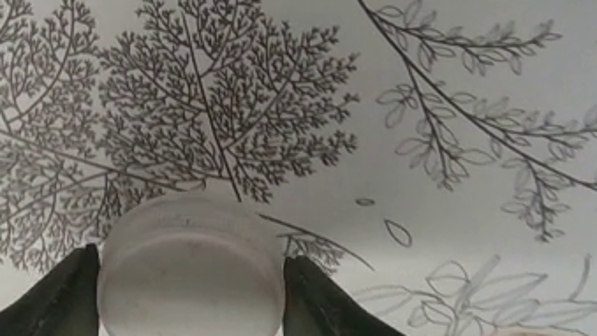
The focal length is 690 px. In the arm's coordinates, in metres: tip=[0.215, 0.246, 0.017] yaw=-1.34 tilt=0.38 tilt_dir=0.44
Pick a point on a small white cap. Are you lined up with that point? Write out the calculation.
Small white cap: at (192, 284)
Spot straight below the gripper: (192, 267)
Error right in the picture ≈ 0.001 m
Error up in the picture ≈ 0.003 m
Picture right, in the arm's axes = (cos(yaw), sin(yaw)) = (cos(-1.34), sin(-1.34)) = (0.229, -0.973)
Picture up, in the arm's axes = (-sin(yaw), cos(yaw)) = (0.973, 0.229)
Move = error right × picture right + error up × picture up = 0.001 × (0.229, -0.973) + 0.003 × (0.973, 0.229) = (0.003, 0.000) m
Goal = tip + move = (0.215, 0.246) + (0.003, 0.000) = (0.218, 0.246) m
Length of the move = √(0.003² + 0.000²) = 0.003 m
Lined up (within 0.02 m)? 0.003 < 0.02, so yes
